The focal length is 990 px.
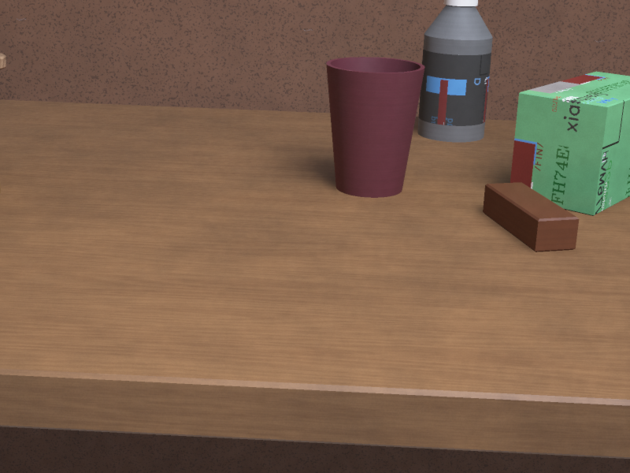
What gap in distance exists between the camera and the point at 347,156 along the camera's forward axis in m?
0.712

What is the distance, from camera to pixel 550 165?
2.310 ft

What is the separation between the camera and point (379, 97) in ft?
2.251

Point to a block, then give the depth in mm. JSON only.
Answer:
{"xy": [531, 217], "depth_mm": 619}

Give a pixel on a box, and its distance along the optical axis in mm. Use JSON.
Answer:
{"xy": [576, 142], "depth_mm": 688}

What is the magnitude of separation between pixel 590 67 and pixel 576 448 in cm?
82.6

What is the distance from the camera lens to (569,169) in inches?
27.39

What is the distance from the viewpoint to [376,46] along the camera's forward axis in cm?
118.9

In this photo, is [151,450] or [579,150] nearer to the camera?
[579,150]

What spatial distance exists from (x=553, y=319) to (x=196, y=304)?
0.189 meters

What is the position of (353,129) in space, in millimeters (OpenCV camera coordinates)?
(28, -76, 700)

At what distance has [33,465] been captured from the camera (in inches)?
55.24

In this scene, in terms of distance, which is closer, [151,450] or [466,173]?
[466,173]

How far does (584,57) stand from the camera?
1.182 metres

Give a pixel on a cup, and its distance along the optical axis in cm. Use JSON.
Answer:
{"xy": [372, 122], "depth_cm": 69.4}

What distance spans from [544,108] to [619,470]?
32.50 inches

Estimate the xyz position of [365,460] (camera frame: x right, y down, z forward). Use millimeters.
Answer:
(70, 313, 1376)

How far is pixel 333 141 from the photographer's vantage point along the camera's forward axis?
72.4cm

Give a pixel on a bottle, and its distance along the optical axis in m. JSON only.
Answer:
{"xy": [455, 75], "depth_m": 0.872}

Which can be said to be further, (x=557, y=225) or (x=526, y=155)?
(x=526, y=155)

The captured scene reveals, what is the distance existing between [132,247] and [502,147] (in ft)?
1.313
